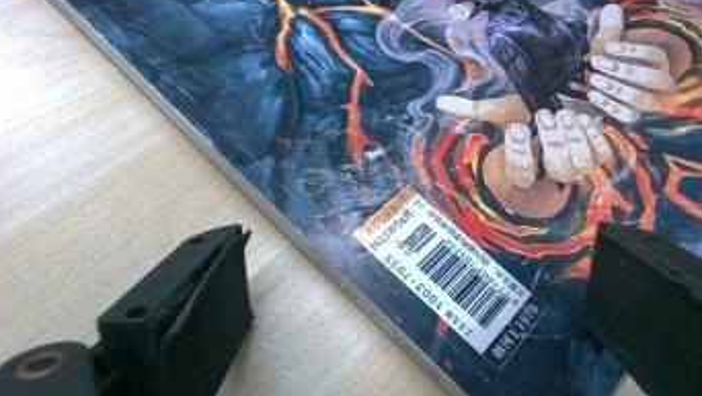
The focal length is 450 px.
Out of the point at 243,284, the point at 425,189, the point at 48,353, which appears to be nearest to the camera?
the point at 48,353

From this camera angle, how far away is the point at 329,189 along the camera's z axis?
0.375 feet

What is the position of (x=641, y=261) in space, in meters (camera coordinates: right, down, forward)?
(0.049, 0.011, 0.071)

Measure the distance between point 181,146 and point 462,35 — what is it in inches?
3.72

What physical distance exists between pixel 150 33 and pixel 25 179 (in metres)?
0.054

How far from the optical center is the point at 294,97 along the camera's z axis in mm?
130

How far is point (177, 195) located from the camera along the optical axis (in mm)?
121

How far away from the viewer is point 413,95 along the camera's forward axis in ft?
0.433

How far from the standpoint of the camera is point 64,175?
0.123 metres

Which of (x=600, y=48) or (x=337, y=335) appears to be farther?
(x=600, y=48)

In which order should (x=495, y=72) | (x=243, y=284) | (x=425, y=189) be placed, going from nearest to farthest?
(x=243, y=284)
(x=425, y=189)
(x=495, y=72)

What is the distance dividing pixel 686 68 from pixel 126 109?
0.180m

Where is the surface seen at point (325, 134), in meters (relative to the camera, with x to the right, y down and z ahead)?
(-0.007, -0.017, 0.123)

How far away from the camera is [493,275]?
0.104 metres

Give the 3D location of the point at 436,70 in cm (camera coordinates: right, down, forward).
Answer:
(2.7, -3.9, 13.8)

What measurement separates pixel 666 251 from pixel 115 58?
0.492ft

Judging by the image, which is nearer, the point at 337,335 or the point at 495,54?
the point at 337,335

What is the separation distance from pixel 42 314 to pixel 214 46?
0.085 m

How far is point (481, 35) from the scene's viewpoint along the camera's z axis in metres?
0.147

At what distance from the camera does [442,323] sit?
9.8 centimetres

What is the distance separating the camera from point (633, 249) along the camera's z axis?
7.4cm

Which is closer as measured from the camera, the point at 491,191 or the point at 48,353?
the point at 48,353
